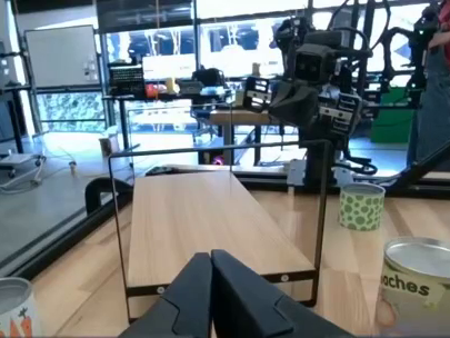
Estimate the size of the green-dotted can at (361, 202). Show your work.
Real span ≈ 7.5 cm
Opposite edges: (360, 230), (363, 184)
Span in the image = √((363 - 360)² + (230 - 184)²) = 46 px
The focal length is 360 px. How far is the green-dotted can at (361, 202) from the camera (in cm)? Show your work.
Depth = focal length · real span / span in the image = 360 · 7.5 / 46 = 58.7 cm
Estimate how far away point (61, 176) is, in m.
3.832
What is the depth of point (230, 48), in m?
3.583
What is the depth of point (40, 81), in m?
4.475
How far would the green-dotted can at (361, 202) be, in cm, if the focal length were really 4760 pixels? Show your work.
Depth = focal length · real span / span in the image = 4760 · 7.5 / 46 = 776.1 cm
